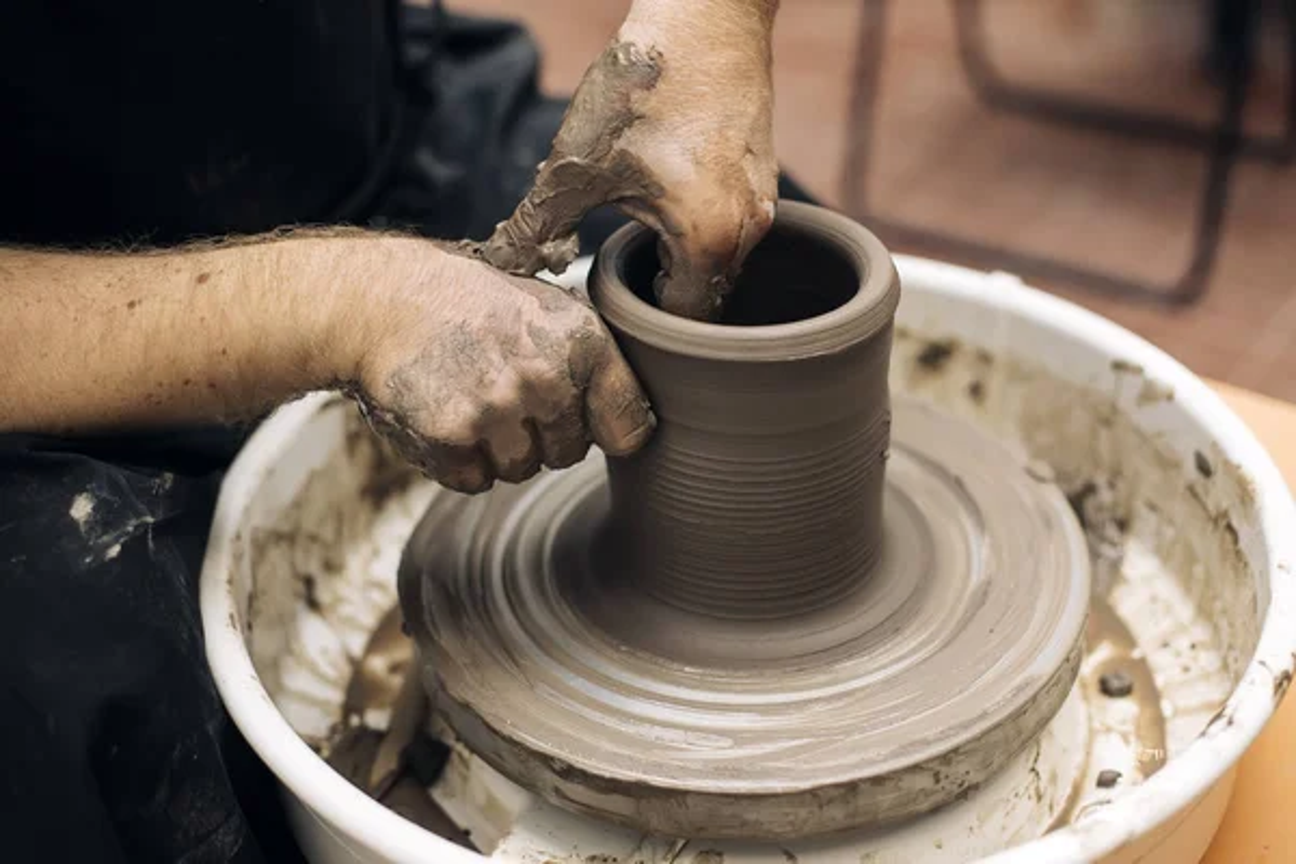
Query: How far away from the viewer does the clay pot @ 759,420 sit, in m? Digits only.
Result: 0.840
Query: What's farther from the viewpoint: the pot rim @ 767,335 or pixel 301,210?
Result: pixel 301,210
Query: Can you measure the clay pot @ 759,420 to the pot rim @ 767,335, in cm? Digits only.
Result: 3.3
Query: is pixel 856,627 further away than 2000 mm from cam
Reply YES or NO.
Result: NO
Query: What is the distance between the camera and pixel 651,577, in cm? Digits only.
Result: 90.2
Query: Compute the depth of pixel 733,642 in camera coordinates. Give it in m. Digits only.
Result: 0.888
